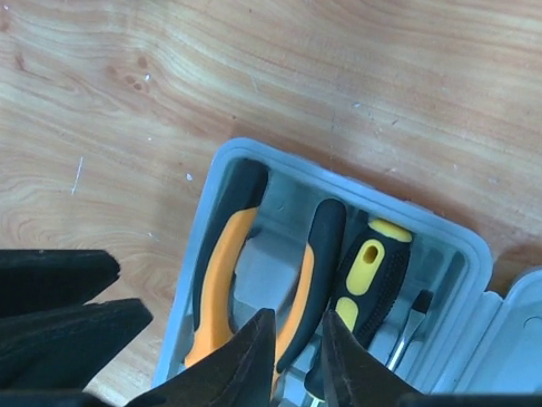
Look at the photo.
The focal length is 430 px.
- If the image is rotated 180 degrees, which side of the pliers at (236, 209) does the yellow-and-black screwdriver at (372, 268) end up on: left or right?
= left
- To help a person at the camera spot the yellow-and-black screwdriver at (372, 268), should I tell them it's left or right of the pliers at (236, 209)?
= right
